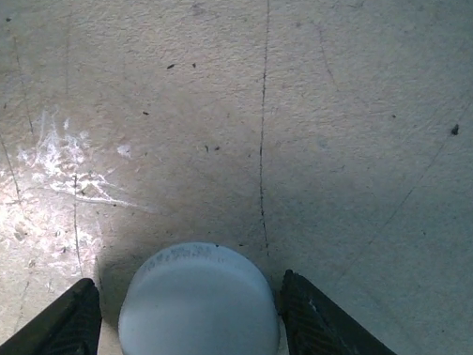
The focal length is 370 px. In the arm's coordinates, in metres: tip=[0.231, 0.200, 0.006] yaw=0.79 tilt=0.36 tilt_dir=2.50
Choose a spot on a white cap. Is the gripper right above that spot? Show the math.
White cap: at (198, 320)
Spot straight below the gripper: (190, 297)
Error right in the image ≈ 0.003 m
Error up in the image ≈ -0.001 m
Image right, in the arm's axes = (cos(yaw), sin(yaw)) = (cos(0.79), sin(0.79)) = (0.704, 0.710)
Image up, in the arm's axes = (-sin(yaw), cos(yaw)) = (-0.710, 0.704)
Move = error right * image right + error up * image up = 0.003 * (0.704, 0.710) + (-0.001) * (-0.710, 0.704) = (0.003, 0.001) m
Target = tip + move = (0.231, 0.200) + (0.003, 0.001) = (0.234, 0.201) m
Length of the move = sqrt(0.003^2 + 0.001^2) = 0.003 m
Lined up (within 0.02 m)? 0.003 < 0.02, so yes
